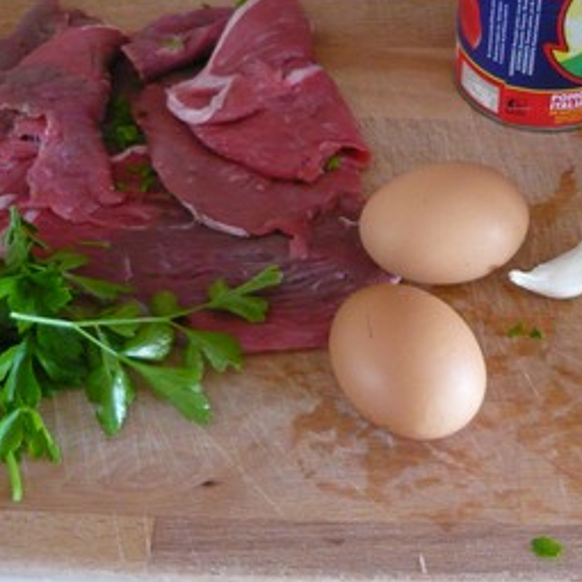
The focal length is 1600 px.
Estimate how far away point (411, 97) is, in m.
0.597
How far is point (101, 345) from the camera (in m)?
0.501
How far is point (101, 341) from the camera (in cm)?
50.2
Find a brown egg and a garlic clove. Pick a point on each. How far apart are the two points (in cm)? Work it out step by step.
Brown egg: pixel (446, 222), depth: about 51.8 cm
Garlic clove: pixel (569, 270), depth: about 53.5 cm
Difference across the image: about 4.4 cm
Depth difference = 53.5 - 51.8 = 1.7 cm
Distance = sqrt(difference across the image^2 + depth difference^2) = sqrt(4.4^2 + 1.7^2) = 4.7 cm
